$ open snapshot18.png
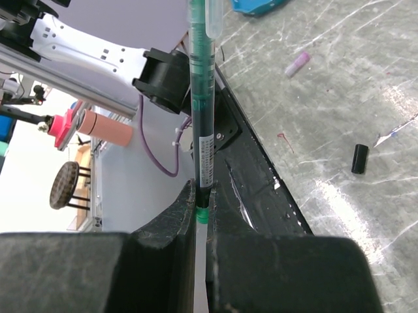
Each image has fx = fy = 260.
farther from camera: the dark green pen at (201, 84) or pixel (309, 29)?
pixel (309, 29)
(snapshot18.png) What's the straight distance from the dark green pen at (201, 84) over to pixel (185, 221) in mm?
53
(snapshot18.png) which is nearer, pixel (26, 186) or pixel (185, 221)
pixel (185, 221)
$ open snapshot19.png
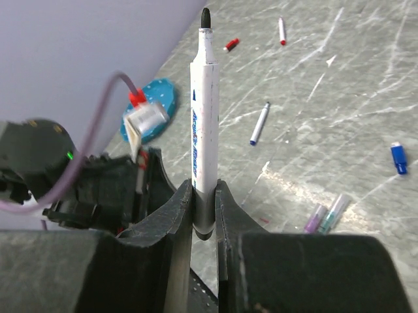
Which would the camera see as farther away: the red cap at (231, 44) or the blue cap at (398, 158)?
red cap
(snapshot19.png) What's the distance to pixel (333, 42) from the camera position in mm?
447
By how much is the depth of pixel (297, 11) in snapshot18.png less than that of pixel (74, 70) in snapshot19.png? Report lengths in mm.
249
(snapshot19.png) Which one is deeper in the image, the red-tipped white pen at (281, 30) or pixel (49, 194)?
red-tipped white pen at (281, 30)
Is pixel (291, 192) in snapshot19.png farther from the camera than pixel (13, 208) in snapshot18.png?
No
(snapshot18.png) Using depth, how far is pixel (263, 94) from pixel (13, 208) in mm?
2486
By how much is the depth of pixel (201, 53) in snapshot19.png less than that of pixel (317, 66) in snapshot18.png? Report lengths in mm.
250
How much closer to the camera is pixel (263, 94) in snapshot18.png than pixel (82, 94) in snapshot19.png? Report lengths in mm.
277
